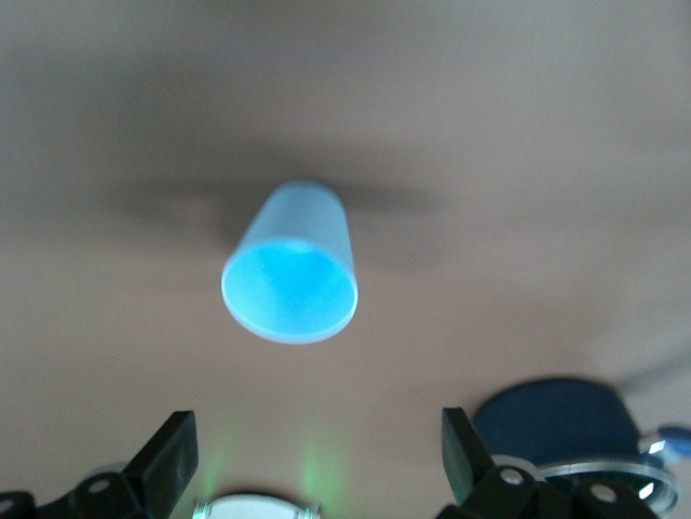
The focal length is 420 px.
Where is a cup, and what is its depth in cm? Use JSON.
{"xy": [288, 276], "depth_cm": 30.4}
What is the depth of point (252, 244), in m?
0.225
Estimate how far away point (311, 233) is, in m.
0.232
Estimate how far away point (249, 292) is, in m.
0.273
